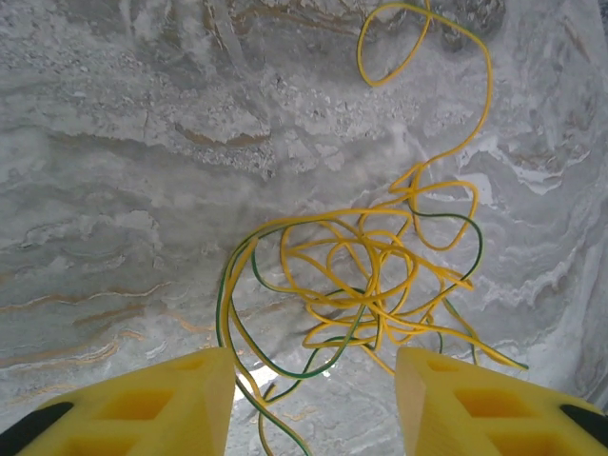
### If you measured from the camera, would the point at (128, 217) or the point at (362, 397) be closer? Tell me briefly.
It's the point at (128, 217).

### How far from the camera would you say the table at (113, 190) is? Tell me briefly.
The depth is 5.2 inches.

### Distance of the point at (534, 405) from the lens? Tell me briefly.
Estimated at 2.5 inches.

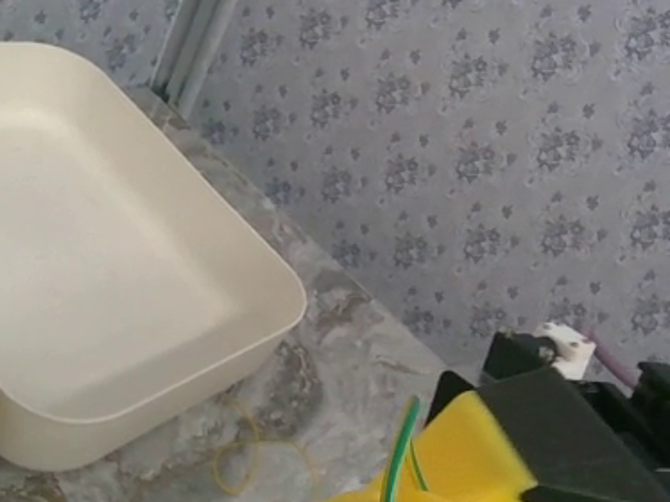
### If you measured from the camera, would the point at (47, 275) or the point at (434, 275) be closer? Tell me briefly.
It's the point at (47, 275).

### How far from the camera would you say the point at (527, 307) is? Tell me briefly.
The depth is 28.8 inches.

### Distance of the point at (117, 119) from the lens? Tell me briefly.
Estimated at 26.0 inches.

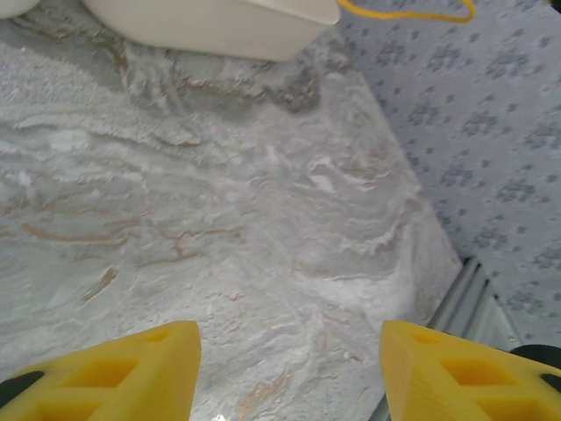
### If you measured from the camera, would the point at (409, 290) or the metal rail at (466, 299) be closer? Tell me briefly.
It's the point at (409, 290).

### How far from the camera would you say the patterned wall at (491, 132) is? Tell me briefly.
The depth is 20.3 inches.

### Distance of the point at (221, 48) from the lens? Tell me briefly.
Estimated at 12.2 inches.

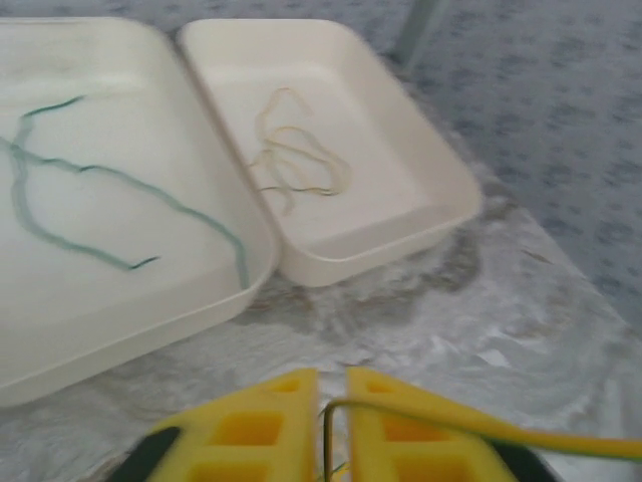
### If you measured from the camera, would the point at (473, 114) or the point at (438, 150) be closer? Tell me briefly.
It's the point at (438, 150).

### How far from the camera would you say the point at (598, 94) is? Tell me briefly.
The depth is 20.8 inches.

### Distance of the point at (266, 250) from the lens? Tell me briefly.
Estimated at 13.7 inches.

